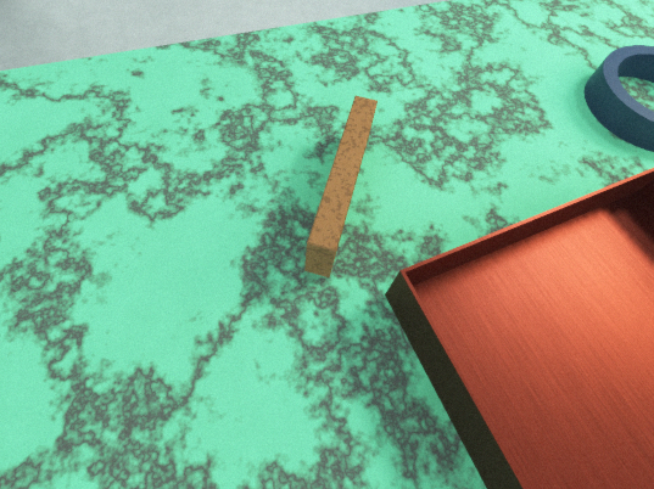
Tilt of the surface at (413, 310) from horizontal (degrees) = 90
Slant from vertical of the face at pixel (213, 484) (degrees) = 90
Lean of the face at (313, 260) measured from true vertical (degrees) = 0
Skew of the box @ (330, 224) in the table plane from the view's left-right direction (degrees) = 75
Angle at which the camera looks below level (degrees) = 64
